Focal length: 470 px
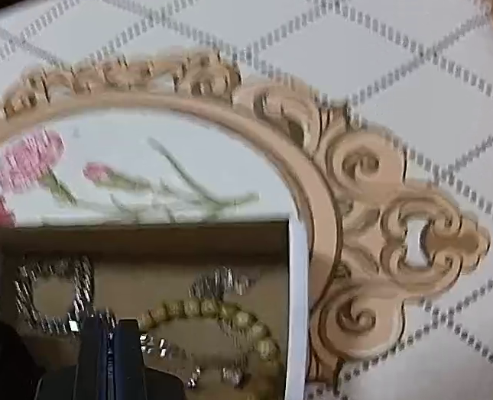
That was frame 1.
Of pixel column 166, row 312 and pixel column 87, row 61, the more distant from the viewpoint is pixel column 87, row 61.
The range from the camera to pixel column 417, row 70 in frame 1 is 242mm.
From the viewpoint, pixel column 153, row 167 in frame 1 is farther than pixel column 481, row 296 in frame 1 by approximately 44mm.
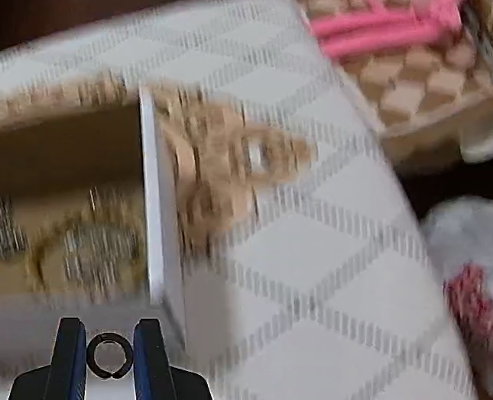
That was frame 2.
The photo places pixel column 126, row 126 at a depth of 261mm.
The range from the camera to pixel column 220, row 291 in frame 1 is 227mm.
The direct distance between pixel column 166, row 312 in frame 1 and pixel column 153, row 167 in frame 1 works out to 79mm.
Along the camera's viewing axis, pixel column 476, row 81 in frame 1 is 235mm out.
